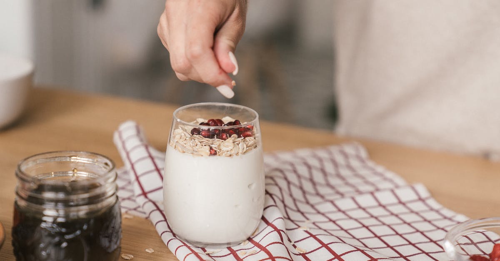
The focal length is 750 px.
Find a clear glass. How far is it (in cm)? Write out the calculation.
Pixel: (214, 174)
Endpoints: (212, 246), (215, 103)
Apparent size = sqrt((215 - 212)**2 + (246 - 103)**2) = 143 px
Actual size ~ 10.4 cm
Distance = focal length * actual size / apparent size = 750 * 10.4 / 143 = 54.5 cm
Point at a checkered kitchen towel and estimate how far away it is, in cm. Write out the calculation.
Pixel: (304, 206)
Endpoints: (119, 183), (466, 218)
Apparent size = sqrt((466 - 119)**2 + (218 - 183)**2) = 349 px
Actual size ~ 30.0 cm
Distance = focal length * actual size / apparent size = 750 * 30.0 / 349 = 64.5 cm
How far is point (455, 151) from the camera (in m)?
0.864
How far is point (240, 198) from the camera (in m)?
0.546
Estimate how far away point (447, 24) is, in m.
0.852
